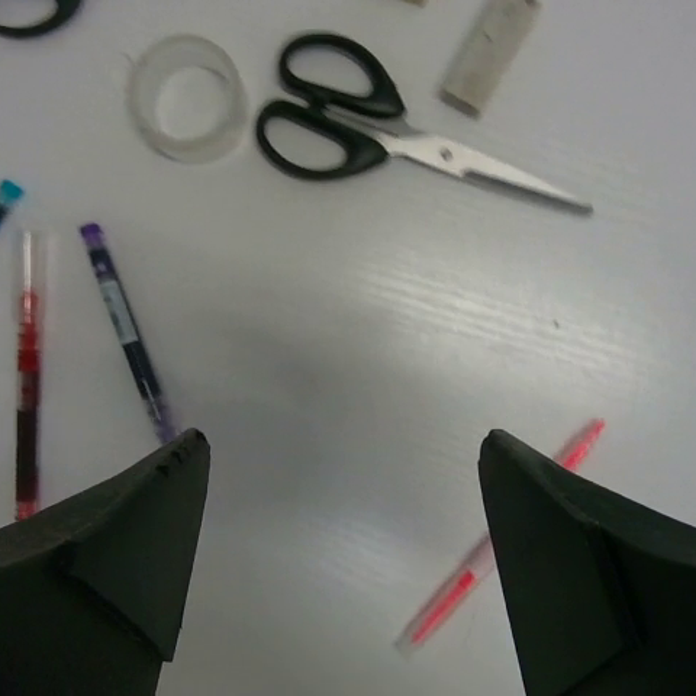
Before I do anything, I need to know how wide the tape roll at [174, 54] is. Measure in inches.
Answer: 2 inches
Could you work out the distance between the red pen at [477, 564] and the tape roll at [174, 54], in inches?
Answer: 11 inches
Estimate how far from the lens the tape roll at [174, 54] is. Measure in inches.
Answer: 10 inches
